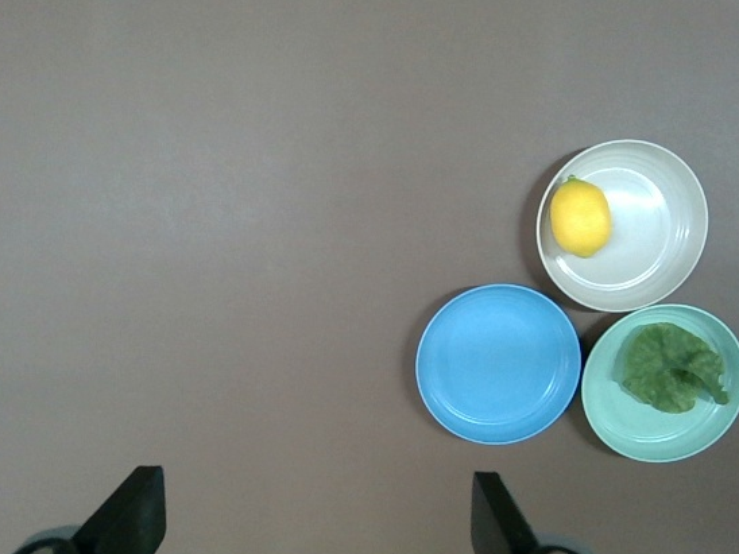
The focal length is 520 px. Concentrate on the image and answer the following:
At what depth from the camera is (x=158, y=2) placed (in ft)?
1.98

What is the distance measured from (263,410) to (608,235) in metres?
0.46

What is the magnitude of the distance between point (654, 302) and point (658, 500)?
0.868 ft

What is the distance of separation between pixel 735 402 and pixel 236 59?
722 mm

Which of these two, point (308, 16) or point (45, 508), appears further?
point (45, 508)

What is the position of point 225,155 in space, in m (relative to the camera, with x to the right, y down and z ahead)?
(-0.171, -0.144, 0.621)

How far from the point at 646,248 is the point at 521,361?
0.20 meters

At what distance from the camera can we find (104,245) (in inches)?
24.70

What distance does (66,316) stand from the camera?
0.63 metres

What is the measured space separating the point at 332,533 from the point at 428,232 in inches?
16.00

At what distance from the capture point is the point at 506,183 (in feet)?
2.07

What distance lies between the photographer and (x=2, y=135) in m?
0.61

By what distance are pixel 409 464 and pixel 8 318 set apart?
1.762 ft

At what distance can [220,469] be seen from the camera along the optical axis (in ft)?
2.15

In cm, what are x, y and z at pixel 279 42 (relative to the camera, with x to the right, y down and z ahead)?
(-10.4, -27.1, 61.0)

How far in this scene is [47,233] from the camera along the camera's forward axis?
0.62 metres

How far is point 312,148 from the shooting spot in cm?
62.2

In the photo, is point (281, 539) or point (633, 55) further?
point (281, 539)

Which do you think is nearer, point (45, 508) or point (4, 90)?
point (4, 90)

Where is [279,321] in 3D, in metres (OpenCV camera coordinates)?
(-0.111, 0.055, 0.640)

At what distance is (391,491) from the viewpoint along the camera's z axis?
662 millimetres
